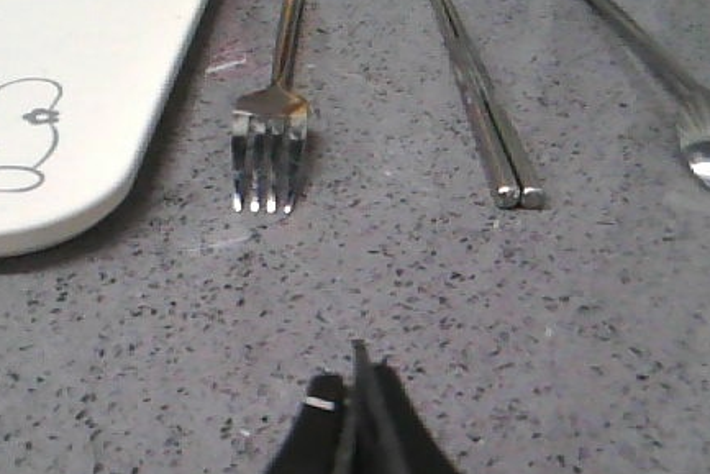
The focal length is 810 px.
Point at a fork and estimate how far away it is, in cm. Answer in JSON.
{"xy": [269, 117], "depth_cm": 24.0}
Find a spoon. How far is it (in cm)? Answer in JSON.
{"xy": [709, 117], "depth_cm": 28.0}
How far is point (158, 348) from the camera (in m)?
0.19
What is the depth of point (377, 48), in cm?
33.0
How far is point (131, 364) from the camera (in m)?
0.18
